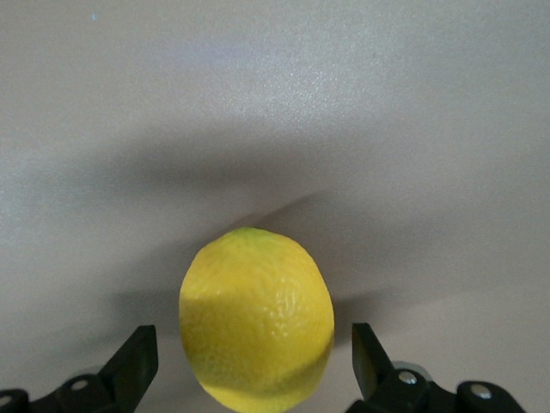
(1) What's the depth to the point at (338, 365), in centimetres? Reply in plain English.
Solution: From where the picture was taken, the point at (338, 365) is about 18.0 centimetres away.
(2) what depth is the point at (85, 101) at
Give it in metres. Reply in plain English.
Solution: The point at (85, 101) sits 0.146 metres from the camera.
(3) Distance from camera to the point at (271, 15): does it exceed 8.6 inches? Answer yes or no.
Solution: no
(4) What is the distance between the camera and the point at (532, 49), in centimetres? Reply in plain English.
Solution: Looking through the camera, the point at (532, 49) is about 14.3 centimetres away.
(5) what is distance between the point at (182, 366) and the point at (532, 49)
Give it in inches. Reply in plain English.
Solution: The direct distance between the point at (182, 366) and the point at (532, 49) works out to 8.9 inches.
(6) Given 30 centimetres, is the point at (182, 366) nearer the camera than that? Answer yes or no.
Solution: yes
